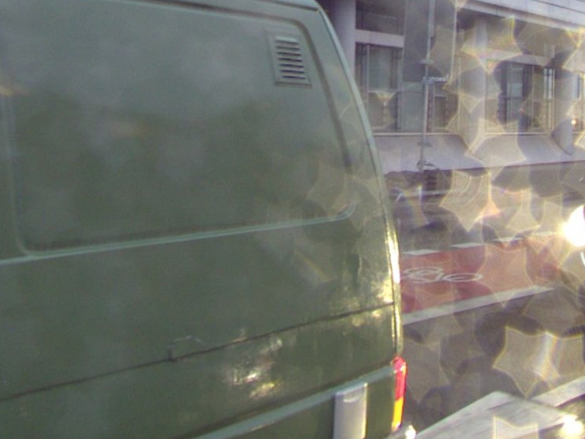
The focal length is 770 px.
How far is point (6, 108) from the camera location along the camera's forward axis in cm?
127

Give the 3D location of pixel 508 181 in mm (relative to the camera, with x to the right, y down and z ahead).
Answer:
(5235, -959, 19039)

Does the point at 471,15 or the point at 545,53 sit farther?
the point at 545,53

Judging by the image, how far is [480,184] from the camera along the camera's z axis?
1813 centimetres

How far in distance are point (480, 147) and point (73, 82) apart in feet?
69.5

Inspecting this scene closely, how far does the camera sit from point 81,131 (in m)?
1.37

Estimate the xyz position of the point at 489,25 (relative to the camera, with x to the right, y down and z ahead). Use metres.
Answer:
(6.00, -5.72, 23.34)

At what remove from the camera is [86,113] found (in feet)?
4.62

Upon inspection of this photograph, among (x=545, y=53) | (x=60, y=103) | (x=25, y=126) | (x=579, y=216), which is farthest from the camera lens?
(x=545, y=53)

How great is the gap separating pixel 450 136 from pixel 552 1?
5.62 m

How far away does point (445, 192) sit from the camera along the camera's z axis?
15.9 metres

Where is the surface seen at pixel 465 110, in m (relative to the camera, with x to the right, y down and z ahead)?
(4.95, -3.07, 22.16)

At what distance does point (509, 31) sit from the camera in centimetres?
2414

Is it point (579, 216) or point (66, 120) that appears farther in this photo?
point (579, 216)

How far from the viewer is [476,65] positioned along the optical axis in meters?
21.6

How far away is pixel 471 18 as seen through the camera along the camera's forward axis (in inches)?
843

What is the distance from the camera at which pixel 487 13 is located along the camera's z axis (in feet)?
69.9

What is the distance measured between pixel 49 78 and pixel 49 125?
128 mm

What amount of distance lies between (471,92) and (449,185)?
652 cm

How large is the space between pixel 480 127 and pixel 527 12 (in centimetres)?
371

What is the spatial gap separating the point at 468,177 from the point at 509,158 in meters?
3.80

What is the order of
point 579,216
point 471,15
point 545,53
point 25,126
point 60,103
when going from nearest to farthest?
point 25,126
point 60,103
point 579,216
point 471,15
point 545,53

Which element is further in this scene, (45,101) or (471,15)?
(471,15)
